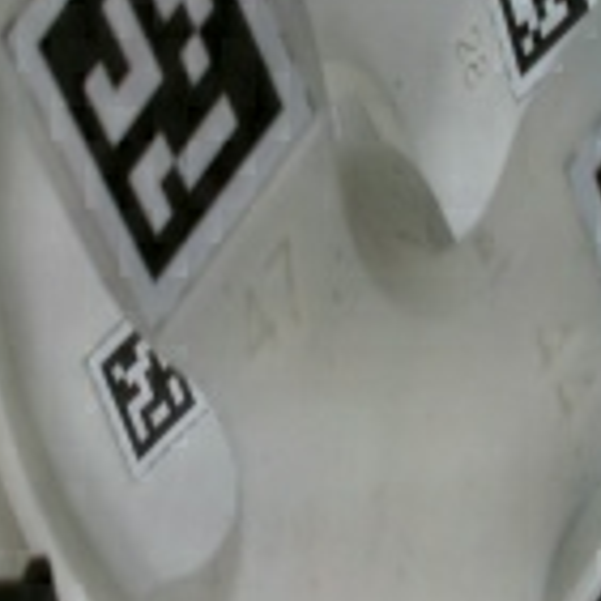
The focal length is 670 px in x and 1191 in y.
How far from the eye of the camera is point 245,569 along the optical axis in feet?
0.286

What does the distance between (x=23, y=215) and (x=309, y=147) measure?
0.134 meters

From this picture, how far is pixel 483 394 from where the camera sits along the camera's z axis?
0.084 metres

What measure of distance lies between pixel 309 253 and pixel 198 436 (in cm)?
12.9

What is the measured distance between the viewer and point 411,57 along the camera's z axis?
184 millimetres

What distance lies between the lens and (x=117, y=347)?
0.196 metres

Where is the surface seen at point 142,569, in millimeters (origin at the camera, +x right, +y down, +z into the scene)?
(-48, 46, 208)

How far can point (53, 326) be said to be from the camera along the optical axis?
193 millimetres

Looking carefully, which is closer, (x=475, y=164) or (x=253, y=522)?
(x=253, y=522)

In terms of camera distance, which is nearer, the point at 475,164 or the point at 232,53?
the point at 232,53

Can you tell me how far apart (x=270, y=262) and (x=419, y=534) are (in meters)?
0.028

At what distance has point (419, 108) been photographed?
187 mm

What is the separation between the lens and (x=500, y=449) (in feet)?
0.279

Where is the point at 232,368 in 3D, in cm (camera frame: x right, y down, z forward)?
(-0.8, 0.5, 8.2)

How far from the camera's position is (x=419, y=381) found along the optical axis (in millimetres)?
83

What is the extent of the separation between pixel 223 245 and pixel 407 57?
11.6cm

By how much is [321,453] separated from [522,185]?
0.101 feet

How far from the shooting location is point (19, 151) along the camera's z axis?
0.184 m

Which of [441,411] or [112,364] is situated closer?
[441,411]

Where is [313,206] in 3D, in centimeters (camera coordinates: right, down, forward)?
(0.2, -0.6, 7.9)

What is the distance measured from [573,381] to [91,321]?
145 millimetres
